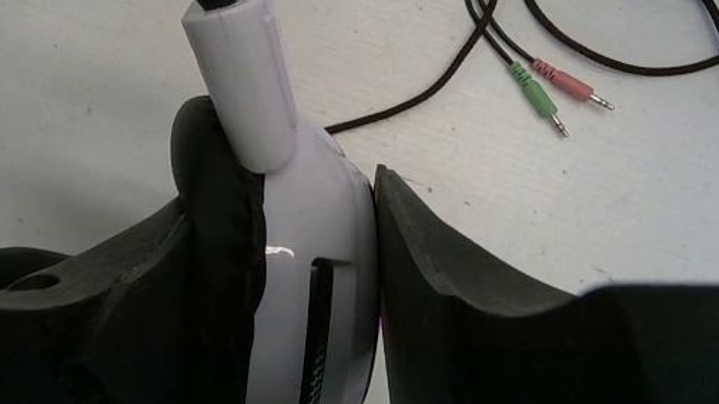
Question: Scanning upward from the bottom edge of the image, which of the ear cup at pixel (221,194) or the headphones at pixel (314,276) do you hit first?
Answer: the headphones

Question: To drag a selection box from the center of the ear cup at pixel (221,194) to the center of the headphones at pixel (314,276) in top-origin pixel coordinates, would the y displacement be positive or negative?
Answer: positive

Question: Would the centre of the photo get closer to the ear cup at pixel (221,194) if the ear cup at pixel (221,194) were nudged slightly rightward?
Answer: yes

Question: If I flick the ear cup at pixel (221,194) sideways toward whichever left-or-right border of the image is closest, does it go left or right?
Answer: left

